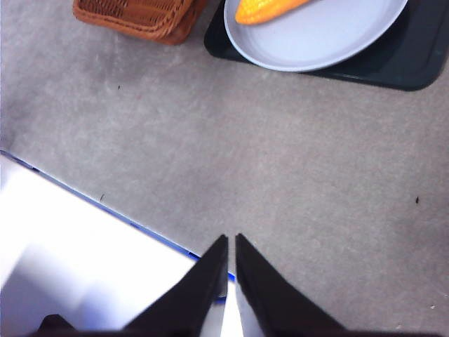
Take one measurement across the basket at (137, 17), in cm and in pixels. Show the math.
Physical size ≈ 14.4 cm
Edges: (85, 22), (194, 22)
Size in pixels = 194 − 85 = 109 px
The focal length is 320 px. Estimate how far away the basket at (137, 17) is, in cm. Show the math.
Depth = focal length × physical size / size in pixels = 320 × 14.4 / 109 = 42.3 cm
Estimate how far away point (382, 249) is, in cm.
26.8
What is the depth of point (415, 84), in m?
0.29
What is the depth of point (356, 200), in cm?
28.7
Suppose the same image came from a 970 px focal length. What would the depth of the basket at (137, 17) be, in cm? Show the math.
Depth = focal length × physical size / size in pixels = 970 × 14.4 / 109 = 128.1 cm
